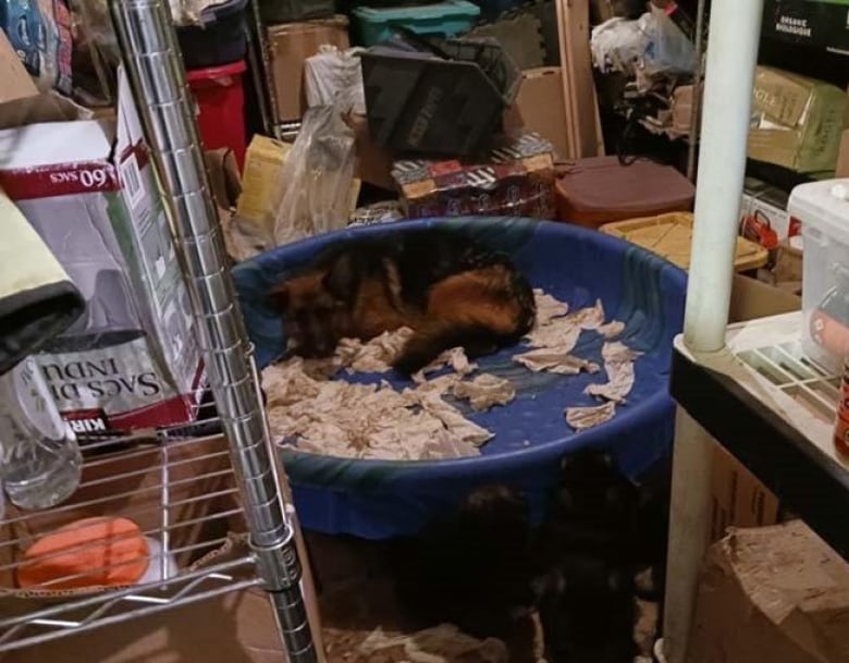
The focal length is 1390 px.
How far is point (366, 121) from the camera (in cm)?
425.6
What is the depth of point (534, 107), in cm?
444.5
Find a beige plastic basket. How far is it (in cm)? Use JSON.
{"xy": [677, 238], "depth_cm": 386.2}
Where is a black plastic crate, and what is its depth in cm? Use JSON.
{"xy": [438, 94], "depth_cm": 405.4}
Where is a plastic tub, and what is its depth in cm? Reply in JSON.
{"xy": [533, 403], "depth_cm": 343.5}
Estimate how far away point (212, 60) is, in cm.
418.1
